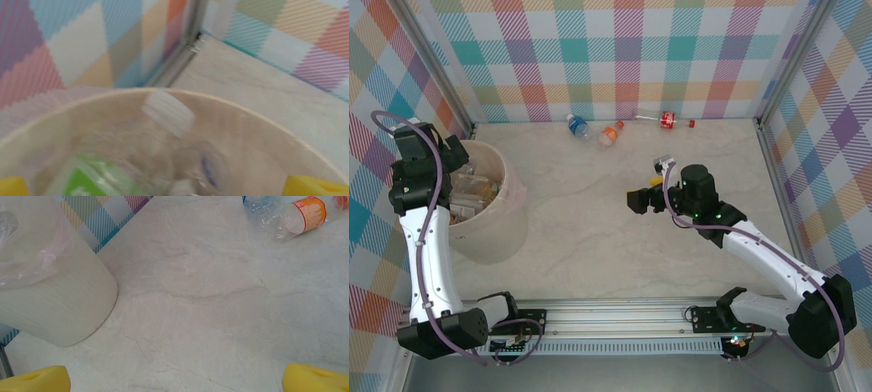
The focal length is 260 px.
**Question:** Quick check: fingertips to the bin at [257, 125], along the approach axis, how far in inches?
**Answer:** around 3.3 inches

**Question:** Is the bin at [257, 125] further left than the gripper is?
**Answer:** no

